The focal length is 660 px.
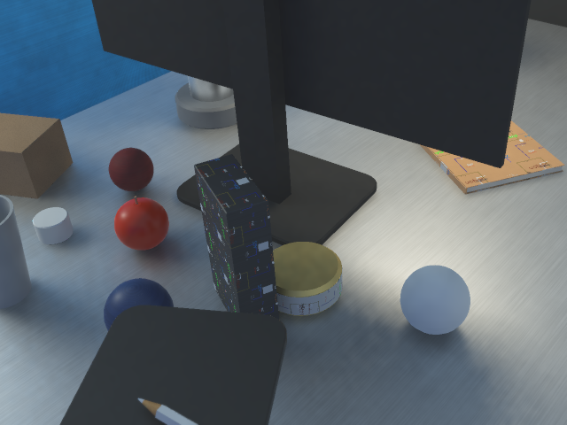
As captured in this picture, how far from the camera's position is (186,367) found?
0.427m

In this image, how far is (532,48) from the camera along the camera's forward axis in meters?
1.164

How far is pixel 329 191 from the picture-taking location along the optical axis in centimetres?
83.0

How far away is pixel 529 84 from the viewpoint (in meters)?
1.053

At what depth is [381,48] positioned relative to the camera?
2.097 feet

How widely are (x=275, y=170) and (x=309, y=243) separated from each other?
4.65 inches

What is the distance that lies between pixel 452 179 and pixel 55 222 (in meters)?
0.494

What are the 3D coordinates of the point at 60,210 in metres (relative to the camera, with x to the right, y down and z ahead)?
(-0.268, -0.003, 0.802)

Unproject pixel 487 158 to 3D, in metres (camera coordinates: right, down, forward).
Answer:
(0.197, -0.052, 0.631)

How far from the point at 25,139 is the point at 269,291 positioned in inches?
16.77

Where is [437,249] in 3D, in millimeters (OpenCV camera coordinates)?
(175, 42, 744)

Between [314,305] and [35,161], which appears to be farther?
[35,161]

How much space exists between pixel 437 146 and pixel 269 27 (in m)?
0.212

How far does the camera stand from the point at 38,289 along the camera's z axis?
73.2 centimetres

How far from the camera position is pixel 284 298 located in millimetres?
659

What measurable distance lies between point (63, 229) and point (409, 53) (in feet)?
1.471

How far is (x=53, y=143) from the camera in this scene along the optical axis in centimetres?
89.0

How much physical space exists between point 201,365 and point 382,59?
0.363 m

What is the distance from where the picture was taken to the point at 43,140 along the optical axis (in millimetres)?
869
